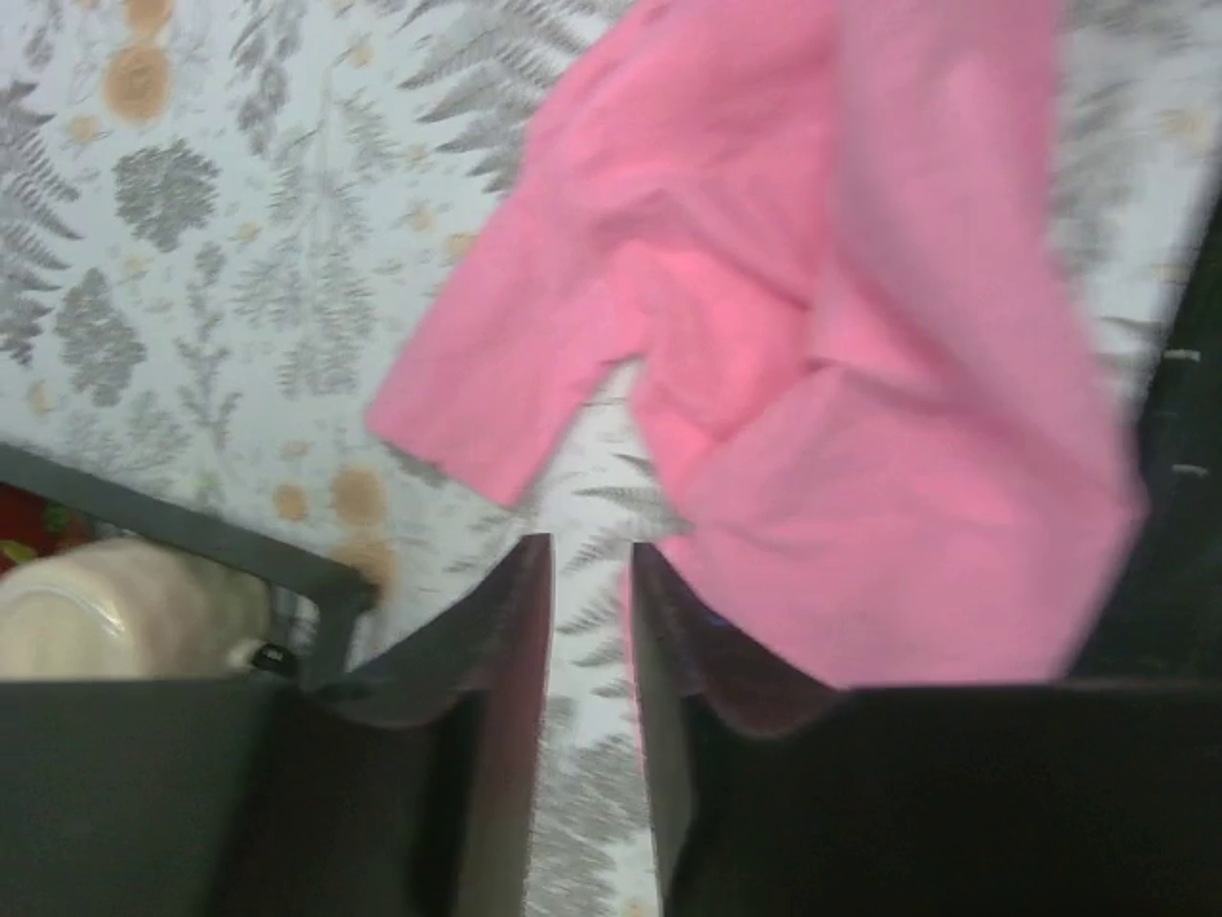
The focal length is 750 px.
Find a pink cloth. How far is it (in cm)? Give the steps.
Position in the image: (778, 199)
Edge pixels: (535, 120), (1121, 441)
Apparent span = √((1121 - 535)² + (441 - 120)²) = 668 px
Physical span ≈ 30.3 cm
Distance from the camera = focal length × physical span / apparent span = 750 × 30.3 / 668 = 34.0 cm
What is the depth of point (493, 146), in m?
0.37
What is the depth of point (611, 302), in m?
0.36
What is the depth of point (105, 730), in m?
0.03
